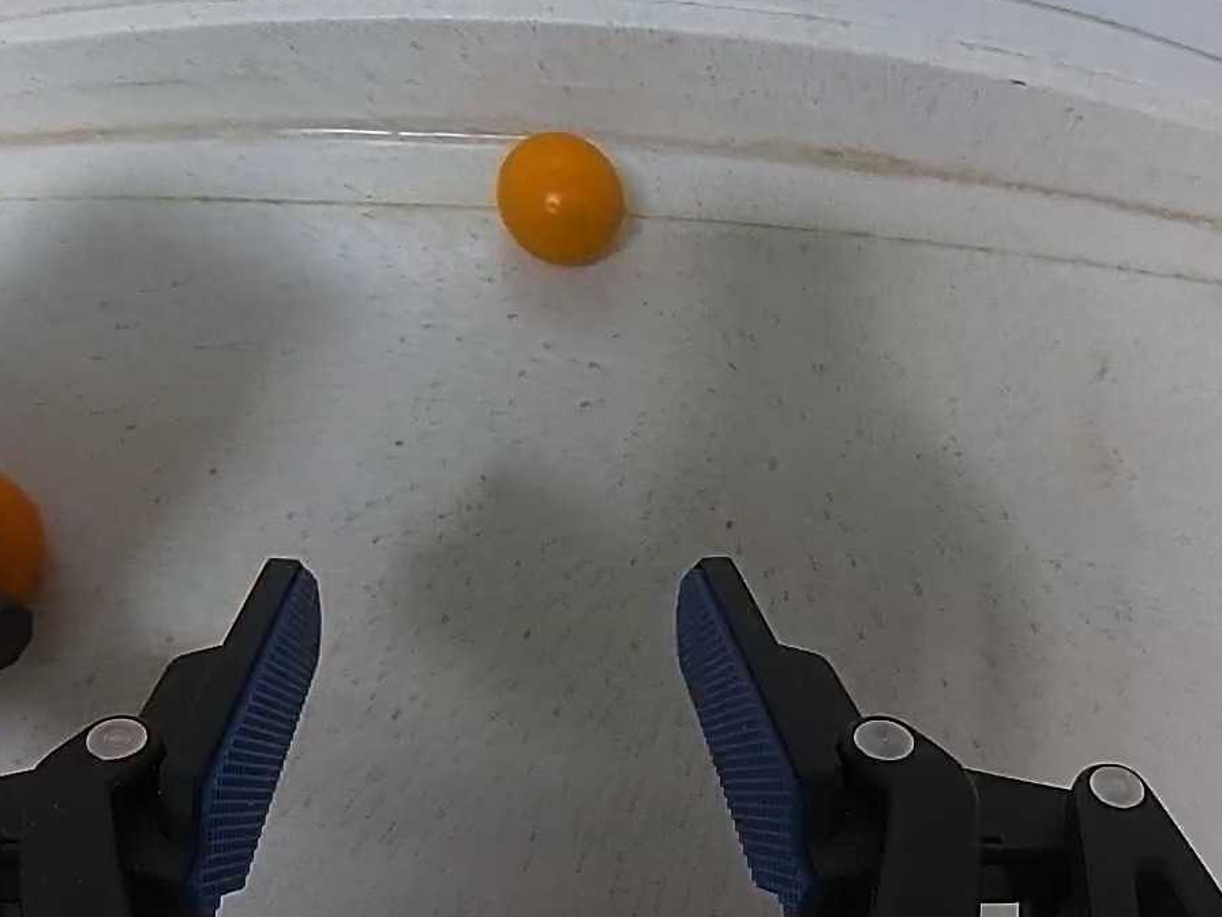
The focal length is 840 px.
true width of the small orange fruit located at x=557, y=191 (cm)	3.2
